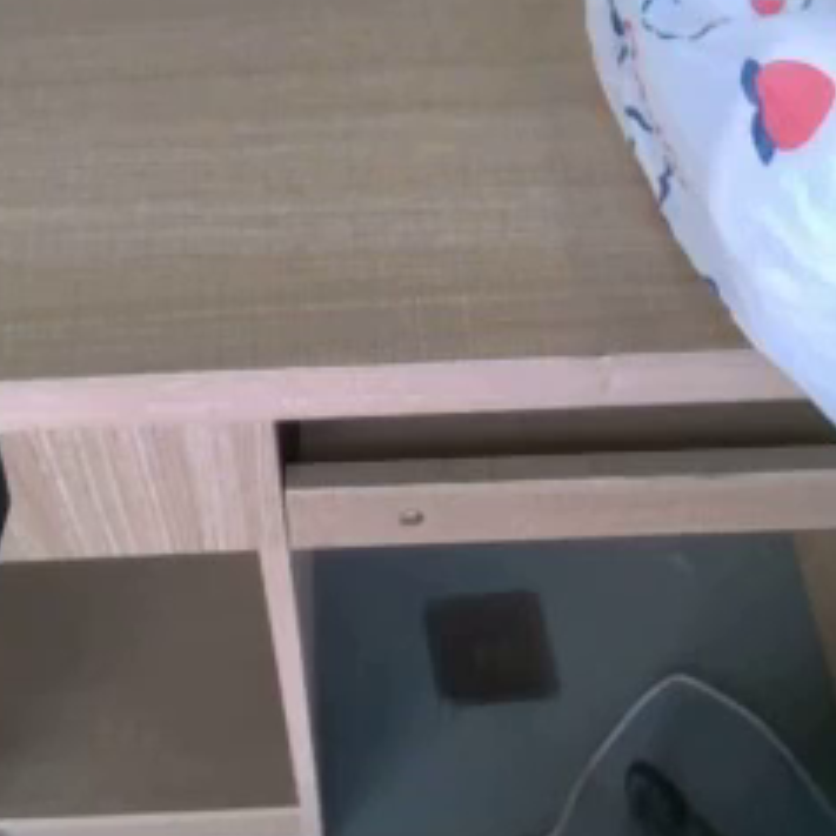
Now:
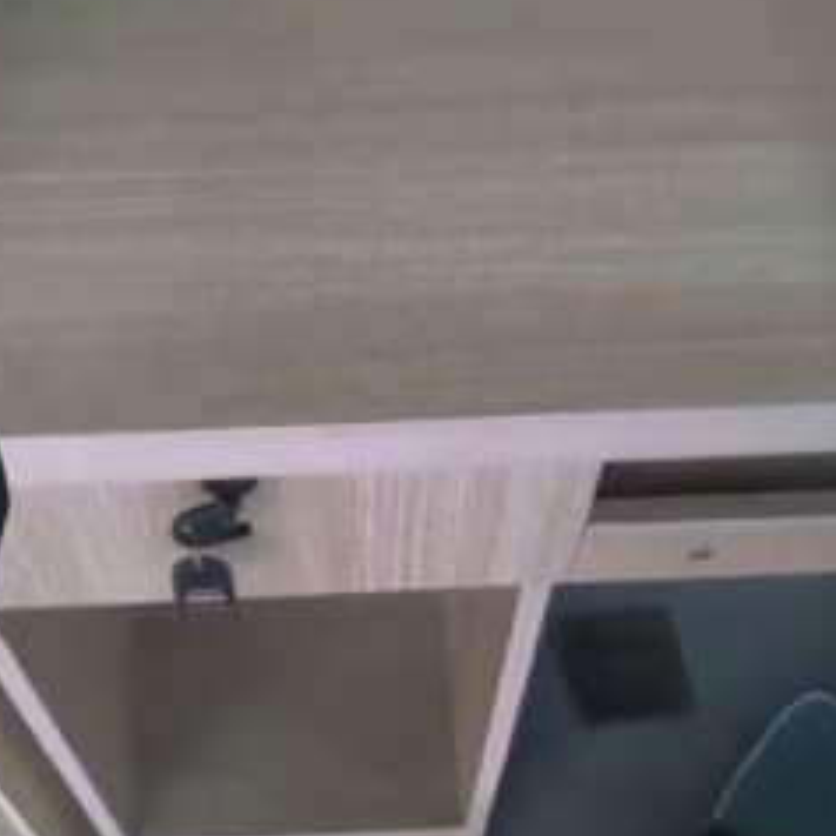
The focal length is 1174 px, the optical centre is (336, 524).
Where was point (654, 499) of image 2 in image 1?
[355, 463]
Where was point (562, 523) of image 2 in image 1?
[256, 486]
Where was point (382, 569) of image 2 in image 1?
[93, 534]
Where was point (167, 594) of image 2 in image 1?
out of view
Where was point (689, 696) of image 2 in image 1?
[554, 679]
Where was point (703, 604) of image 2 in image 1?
[573, 589]
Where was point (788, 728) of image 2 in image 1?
[648, 711]
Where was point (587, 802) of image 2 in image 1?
[444, 783]
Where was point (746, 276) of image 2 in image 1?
[407, 242]
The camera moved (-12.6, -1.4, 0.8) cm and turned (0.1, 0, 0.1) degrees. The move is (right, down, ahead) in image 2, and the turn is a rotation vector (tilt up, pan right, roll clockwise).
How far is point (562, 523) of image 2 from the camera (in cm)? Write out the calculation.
Match in image 1: (256, 486)
Lens distortion: small
Corrected for the turn = (256, 486) rotated by (-0.1, 0, -0.1) degrees = (256, 488)
Parallax in x = 256 - 562 = -306 px
Pixels from centre = 256 - 336 = -80 px
Depth = (focal length * move right - pixels from centre * move ahead) / parallax = (1174 * (-12.6) - (-80) * 0.8) / (-306) = (-14792.4 - (-64)) / (-306) = -14728.4 / (-306) = 48.1 cm
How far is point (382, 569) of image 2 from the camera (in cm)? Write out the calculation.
Match in image 1: (93, 534)
Lens distortion: small
Corrected for the turn = (93, 534) rotated by (-0.1, 0, -0.1) degrees = (93, 536)
Parallax in x = 93 - 382 = -289 px
Pixels from centre = 93 - 336 = -243 px
Depth = (focal length * move right - pixels from centre * move ahead) / parallax = (1174 * (-12.6) - (-243) * 0.8) / (-289) = (-14792.4 - (-194.4)) / (-289) = -14598 / (-289) = 50.5 cm
